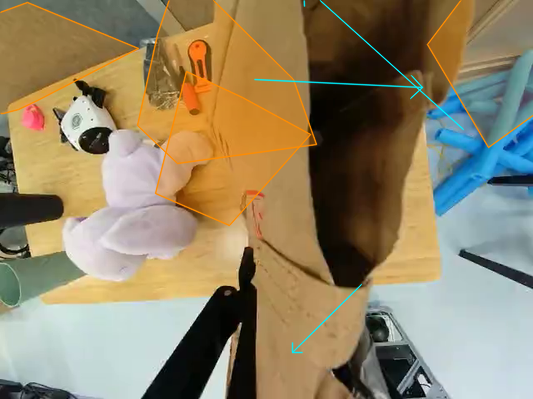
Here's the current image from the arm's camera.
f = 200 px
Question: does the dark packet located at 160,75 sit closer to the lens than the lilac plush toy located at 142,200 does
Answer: No

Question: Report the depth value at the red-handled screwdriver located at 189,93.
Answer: 41.7 cm

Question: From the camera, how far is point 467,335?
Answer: 103.2 cm

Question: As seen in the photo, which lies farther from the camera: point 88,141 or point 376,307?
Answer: Point 376,307

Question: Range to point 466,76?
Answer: 88.1 cm

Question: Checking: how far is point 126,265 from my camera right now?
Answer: 32.9 cm

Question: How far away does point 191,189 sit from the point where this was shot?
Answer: 45.8 cm

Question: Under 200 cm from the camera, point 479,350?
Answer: Yes

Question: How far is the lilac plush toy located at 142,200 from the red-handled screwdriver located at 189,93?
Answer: 24.4 cm

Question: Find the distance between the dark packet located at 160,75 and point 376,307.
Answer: 131.4 cm

